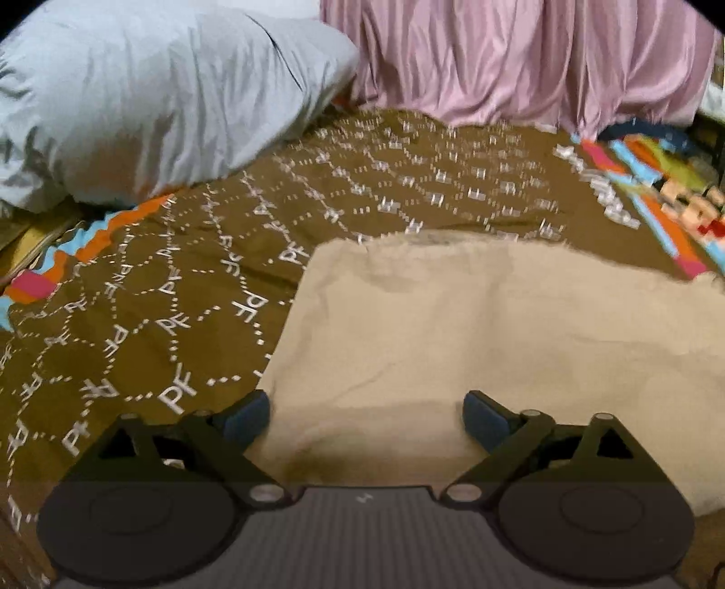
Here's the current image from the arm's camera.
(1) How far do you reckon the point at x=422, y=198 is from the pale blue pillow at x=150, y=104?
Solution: 45.9 centimetres.
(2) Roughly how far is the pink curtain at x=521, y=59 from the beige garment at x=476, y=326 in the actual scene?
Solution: 110.2 centimetres.
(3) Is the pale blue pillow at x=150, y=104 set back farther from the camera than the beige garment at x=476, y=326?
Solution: Yes.
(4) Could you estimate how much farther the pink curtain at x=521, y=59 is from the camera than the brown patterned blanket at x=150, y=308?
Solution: 50.9 centimetres.
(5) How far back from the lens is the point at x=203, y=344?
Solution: 23.9 centimetres.
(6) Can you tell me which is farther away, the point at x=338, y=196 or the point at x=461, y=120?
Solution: The point at x=461, y=120.
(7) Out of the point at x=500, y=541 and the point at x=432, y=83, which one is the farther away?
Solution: The point at x=432, y=83.
